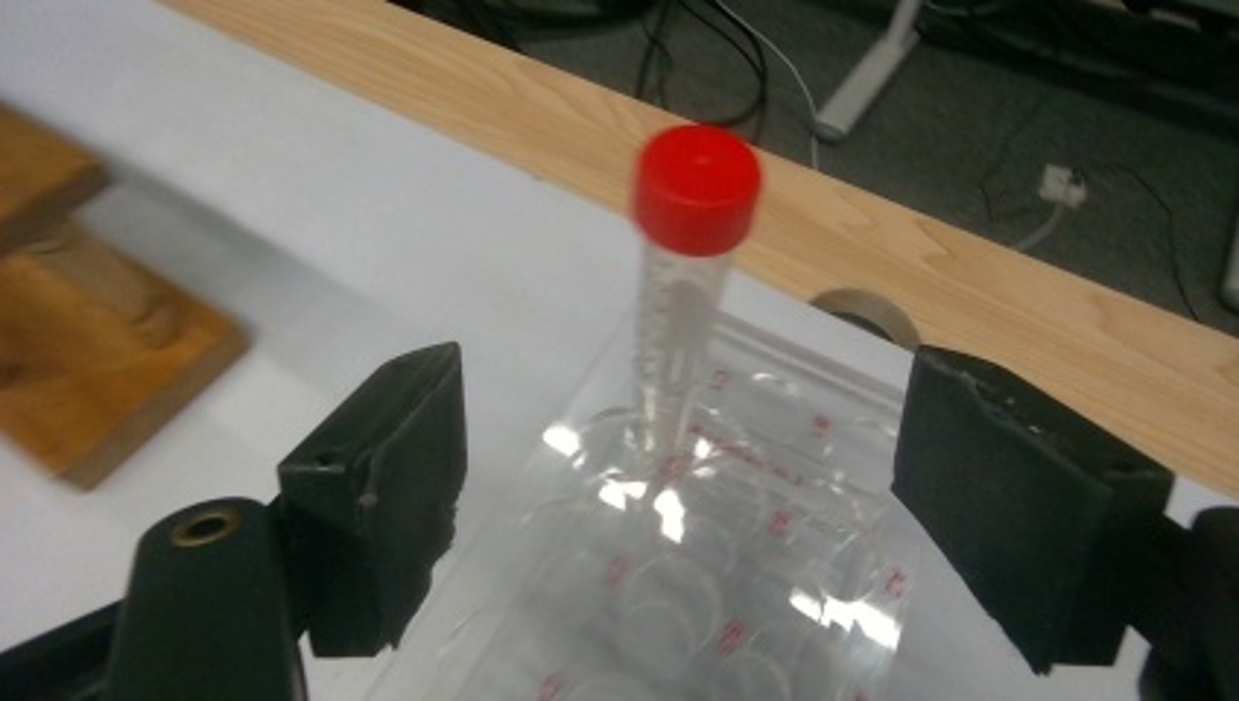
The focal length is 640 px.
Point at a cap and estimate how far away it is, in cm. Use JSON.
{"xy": [699, 176], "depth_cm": 10.0}
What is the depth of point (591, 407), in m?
0.22
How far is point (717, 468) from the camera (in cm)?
20.5
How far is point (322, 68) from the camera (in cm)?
35.8
